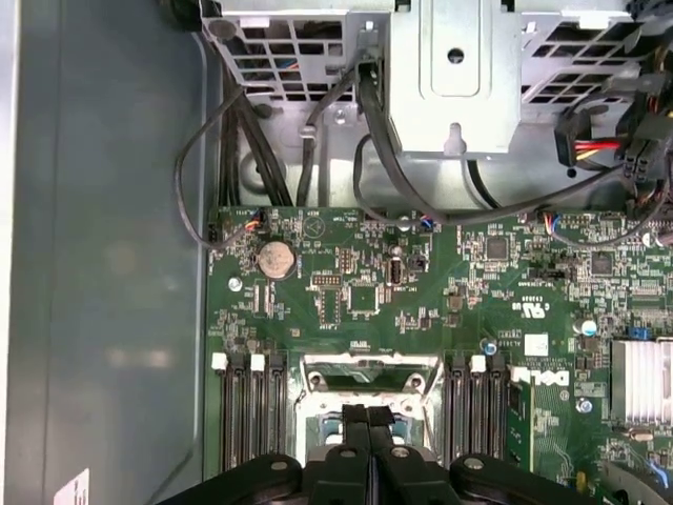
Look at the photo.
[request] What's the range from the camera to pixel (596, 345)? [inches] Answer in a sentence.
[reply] The camera sees pixel (596, 345) at a depth of 8.8 in.
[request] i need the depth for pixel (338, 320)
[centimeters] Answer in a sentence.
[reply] Pixel (338, 320) has a depth from the camera of 23.3 cm.
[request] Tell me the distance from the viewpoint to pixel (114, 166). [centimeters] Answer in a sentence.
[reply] The depth of pixel (114, 166) is 14.6 cm.
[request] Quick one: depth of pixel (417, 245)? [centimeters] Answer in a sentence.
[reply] The distance from the camera to pixel (417, 245) is 23.3 cm.
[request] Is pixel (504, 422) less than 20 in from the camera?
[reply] Yes
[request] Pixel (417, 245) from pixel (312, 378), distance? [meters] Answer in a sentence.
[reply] The vector from pixel (417, 245) to pixel (312, 378) has a length of 0.094 m.
